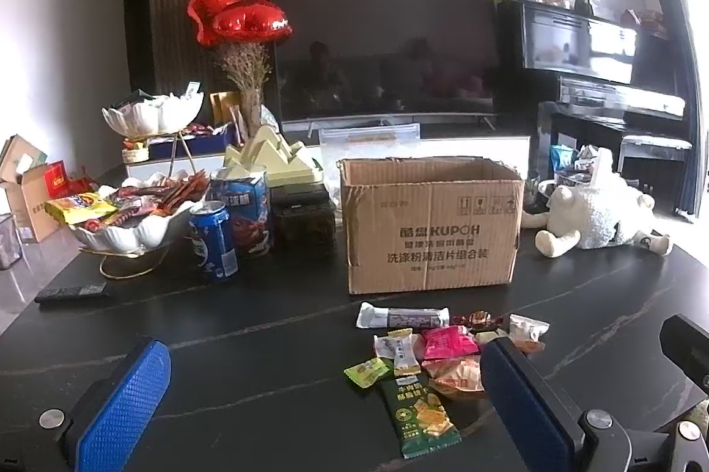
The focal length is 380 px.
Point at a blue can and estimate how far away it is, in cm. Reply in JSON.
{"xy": [208, 216], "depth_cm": 50.8}
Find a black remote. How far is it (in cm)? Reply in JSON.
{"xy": [93, 290], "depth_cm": 51.1}
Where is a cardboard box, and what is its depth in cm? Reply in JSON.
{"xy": [429, 221], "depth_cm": 44.0}
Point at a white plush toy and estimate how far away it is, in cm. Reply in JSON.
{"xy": [602, 213], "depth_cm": 51.7}
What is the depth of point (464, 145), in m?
1.617
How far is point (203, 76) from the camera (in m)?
1.765
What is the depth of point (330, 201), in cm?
64.3
